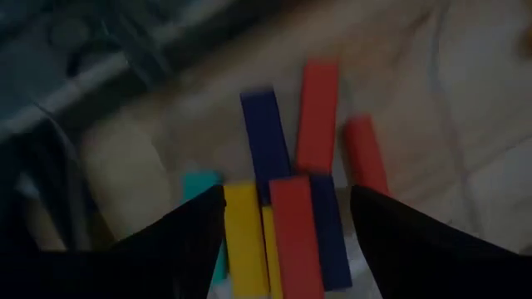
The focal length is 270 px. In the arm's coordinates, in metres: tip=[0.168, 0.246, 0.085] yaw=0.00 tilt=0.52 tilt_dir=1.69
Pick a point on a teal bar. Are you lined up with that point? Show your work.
Teal bar: pixel (198, 181)
Where the gripper would land: (291, 197)
Gap right in the image ~ -0.063 m
Gap up in the image ~ 0.011 m
Image right, in the arm's axes = (cos(yaw), sin(yaw)) = (cos(0.00), sin(0.00)) = (1.000, 0.000)
Image up, in the arm's axes = (-sin(yaw), cos(yaw)) = (0.000, 1.000)
Move = gap right * image right + gap up * image up = -0.063 * (1.000, 0.000) + 0.011 * (0.000, 1.000) = (-0.063, 0.011) m
Target = tip + move = (0.168, 0.246) + (-0.063, 0.011) = (0.105, 0.257) m
Length of the move = sqrt((-0.063)**2 + 0.011**2) = 0.064 m
Lined up (within 0.02 m)? 0.064 >= 0.02, so no
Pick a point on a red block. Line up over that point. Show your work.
Red block: pixel (288, 189)
Where the gripper would land: (291, 197)
Gap right in the image ~ -0.001 m
Gap up in the image ~ 0.005 m
Image right, in the arm's axes = (cos(yaw), sin(yaw)) = (cos(0.00), sin(0.00)) = (1.000, 0.000)
Image up, in the arm's axes = (-sin(yaw), cos(yaw)) = (0.000, 1.000)
Move = gap right * image right + gap up * image up = -0.001 * (1.000, 0.000) + 0.005 * (0.000, 1.000) = (-0.001, 0.005) m
Target = tip + move = (0.168, 0.246) + (-0.001, 0.005) = (0.167, 0.251) m
Length of the move = sqrt((-0.001)**2 + 0.005**2) = 0.005 m
Already lined up (within 0.02 m)? 0.005 < 0.02, so yes
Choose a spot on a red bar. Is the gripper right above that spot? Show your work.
Red bar: pixel (368, 171)
Where the gripper would land: (291, 197)
Gap right in the image ~ 0.050 m
Gap up in the image ~ 0.016 m
Image right, in the arm's axes = (cos(yaw), sin(yaw)) = (cos(0.00), sin(0.00)) = (1.000, 0.000)
Image up, in the arm's axes = (-sin(yaw), cos(yaw)) = (0.000, 1.000)
Move = gap right * image right + gap up * image up = 0.050 * (1.000, 0.000) + 0.016 * (0.000, 1.000) = (0.050, 0.016) m
Target = tip + move = (0.168, 0.246) + (0.050, 0.016) = (0.218, 0.262) m
Length of the move = sqrt(0.050**2 + 0.016**2) = 0.052 m
Lined up (within 0.02 m)? 0.052 >= 0.02, so no
